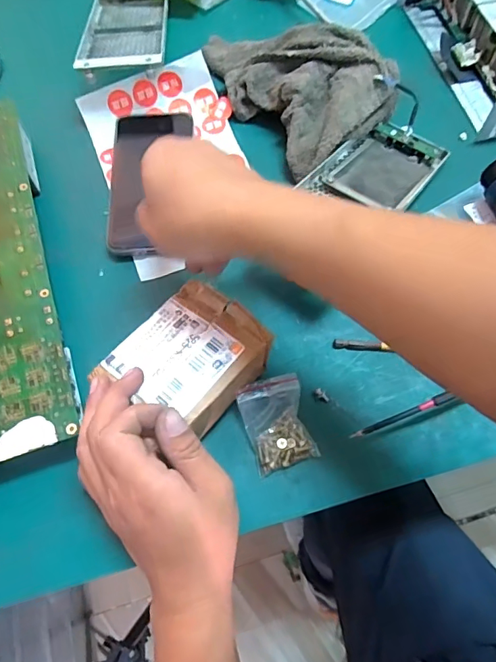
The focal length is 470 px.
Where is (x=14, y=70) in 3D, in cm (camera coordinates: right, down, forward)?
(-26.5, -29.5, 54.3)

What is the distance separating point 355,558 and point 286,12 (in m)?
0.654

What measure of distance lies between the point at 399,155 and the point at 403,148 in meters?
0.015

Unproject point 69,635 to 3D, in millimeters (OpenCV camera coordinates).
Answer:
(-334, 569, 877)

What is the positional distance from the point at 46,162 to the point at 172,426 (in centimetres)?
33.4

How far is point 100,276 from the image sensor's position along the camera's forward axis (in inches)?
16.38

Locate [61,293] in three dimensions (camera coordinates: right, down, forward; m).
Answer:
(-0.159, -0.032, 0.405)

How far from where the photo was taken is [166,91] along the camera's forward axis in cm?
49.0

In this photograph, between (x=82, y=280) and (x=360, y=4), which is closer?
(x=82, y=280)

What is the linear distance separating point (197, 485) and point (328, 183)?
0.905 feet

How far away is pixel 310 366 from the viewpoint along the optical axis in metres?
0.375

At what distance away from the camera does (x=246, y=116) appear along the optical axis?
0.493 metres

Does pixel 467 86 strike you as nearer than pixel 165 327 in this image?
No

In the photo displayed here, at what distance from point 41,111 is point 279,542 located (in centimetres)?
89.7

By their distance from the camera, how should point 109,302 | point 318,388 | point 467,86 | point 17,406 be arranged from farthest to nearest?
point 467,86 > point 109,302 > point 318,388 > point 17,406

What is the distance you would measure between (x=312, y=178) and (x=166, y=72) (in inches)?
7.69

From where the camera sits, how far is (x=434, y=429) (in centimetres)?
35.0

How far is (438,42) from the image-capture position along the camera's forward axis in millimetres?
544

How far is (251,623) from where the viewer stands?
37.81 inches

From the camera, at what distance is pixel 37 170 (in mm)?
469

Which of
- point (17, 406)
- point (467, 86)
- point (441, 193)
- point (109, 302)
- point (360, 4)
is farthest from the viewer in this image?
point (360, 4)

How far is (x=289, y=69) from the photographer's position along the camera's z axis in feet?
1.542
